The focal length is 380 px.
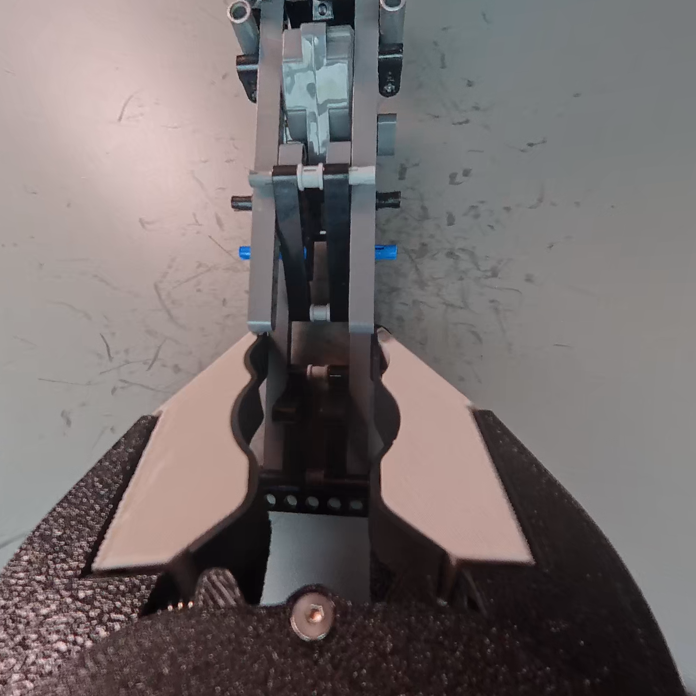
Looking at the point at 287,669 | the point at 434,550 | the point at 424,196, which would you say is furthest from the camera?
the point at 424,196

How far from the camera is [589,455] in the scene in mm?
143

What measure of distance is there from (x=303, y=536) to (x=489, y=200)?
16.0 cm

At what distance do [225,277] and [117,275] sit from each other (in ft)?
0.175

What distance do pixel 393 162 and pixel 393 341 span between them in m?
0.099

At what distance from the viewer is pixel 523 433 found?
0.147 m

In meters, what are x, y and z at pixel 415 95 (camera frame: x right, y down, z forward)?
(0.030, -0.115, 0.185)

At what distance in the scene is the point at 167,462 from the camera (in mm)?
77

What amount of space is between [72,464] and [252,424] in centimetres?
11.3

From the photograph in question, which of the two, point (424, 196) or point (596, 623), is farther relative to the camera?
point (424, 196)

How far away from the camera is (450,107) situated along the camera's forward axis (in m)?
0.182

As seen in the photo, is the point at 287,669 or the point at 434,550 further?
the point at 434,550

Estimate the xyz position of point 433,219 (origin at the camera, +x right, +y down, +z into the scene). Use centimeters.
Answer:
(3.6, -5.5, 17.0)

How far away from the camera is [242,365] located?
0.360ft

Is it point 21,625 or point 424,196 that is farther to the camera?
point 424,196

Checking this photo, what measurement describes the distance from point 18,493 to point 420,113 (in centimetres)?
24.7

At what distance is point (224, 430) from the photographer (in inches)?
3.38

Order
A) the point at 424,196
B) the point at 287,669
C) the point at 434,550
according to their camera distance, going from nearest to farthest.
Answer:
the point at 287,669 < the point at 434,550 < the point at 424,196

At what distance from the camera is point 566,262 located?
0.530 feet

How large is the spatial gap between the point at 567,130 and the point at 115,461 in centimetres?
20.9

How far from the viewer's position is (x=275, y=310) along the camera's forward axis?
12.6 cm

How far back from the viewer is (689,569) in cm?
13.2

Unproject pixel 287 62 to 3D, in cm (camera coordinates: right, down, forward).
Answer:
(-2.0, -9.0, 12.6)
